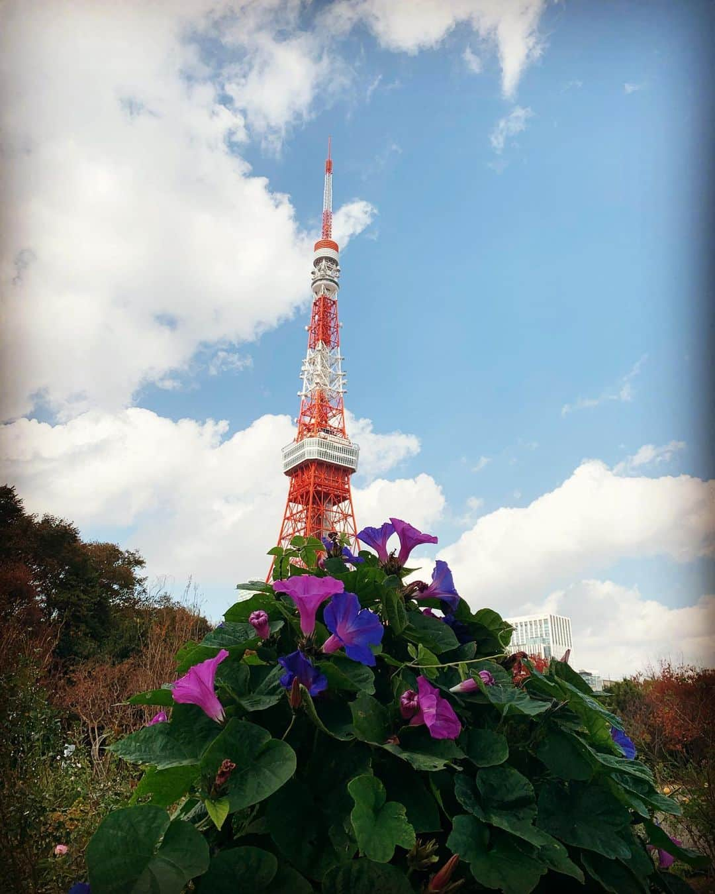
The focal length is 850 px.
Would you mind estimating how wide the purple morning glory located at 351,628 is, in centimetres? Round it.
About 8cm.
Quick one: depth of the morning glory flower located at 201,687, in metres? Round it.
I'd estimate 0.82m.
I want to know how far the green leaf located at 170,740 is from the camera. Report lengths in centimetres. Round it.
I'd estimate 81cm.
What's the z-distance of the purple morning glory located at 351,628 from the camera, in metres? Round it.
The purple morning glory located at 351,628 sits about 0.86m away.
